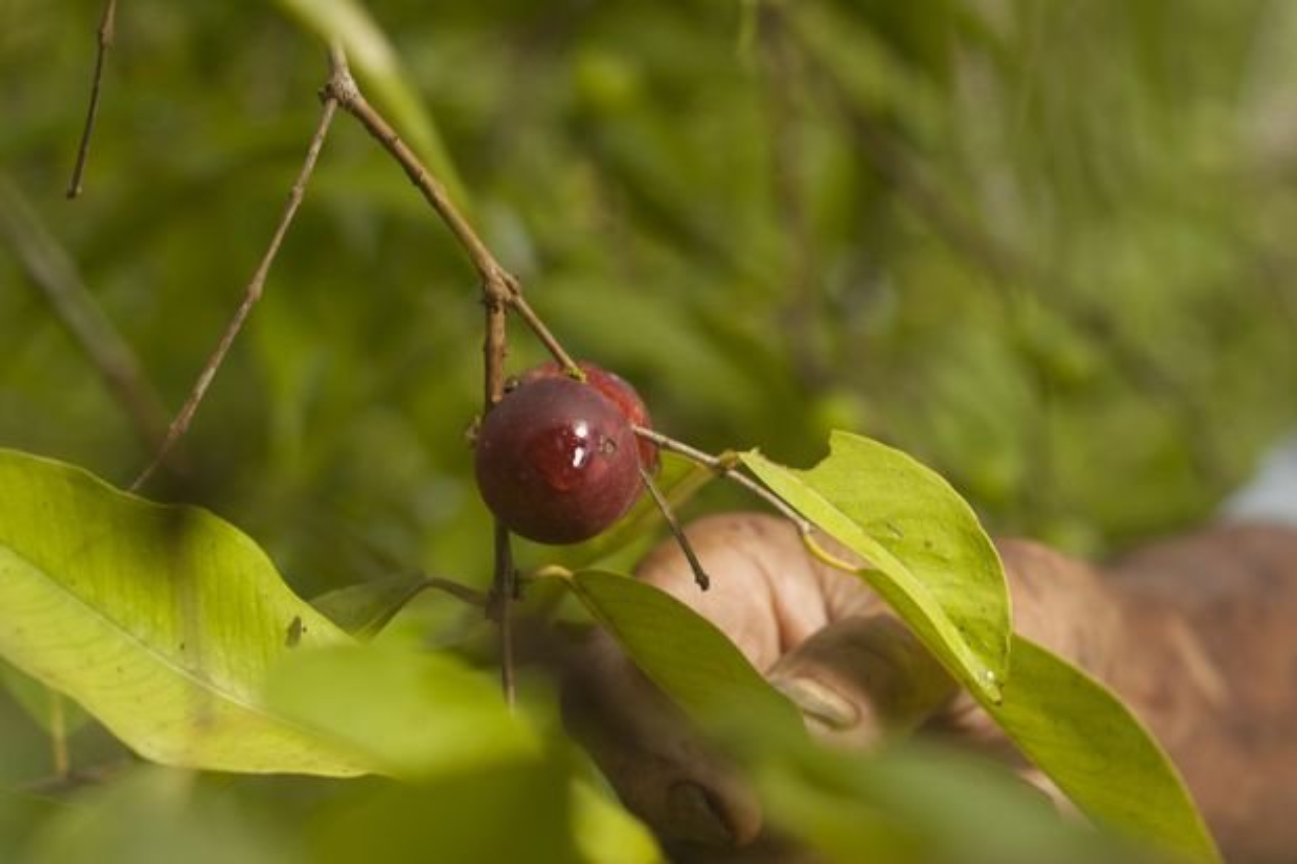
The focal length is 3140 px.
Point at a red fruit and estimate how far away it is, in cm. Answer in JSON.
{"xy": [557, 459], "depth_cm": 41.5}
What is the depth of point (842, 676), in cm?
46.8
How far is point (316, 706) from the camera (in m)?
0.30
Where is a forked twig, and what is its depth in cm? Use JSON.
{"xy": [247, 296], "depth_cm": 42.5}
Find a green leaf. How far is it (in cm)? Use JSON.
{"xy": [911, 549], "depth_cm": 41.8}
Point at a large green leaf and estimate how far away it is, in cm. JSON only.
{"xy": [402, 708], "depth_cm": 30.8}
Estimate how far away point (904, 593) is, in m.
0.41
